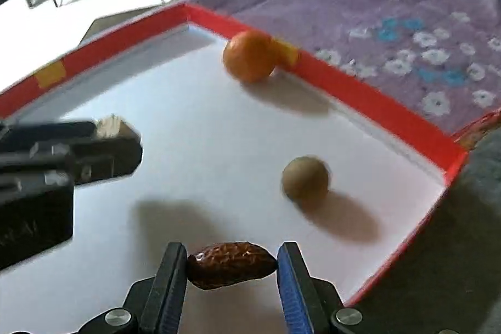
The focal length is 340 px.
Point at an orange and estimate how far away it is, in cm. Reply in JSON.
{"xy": [251, 54], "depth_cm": 20.8}
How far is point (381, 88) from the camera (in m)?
0.221
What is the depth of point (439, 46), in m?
0.242
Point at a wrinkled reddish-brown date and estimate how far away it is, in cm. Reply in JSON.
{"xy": [224, 264], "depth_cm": 11.8}
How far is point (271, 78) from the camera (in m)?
0.227
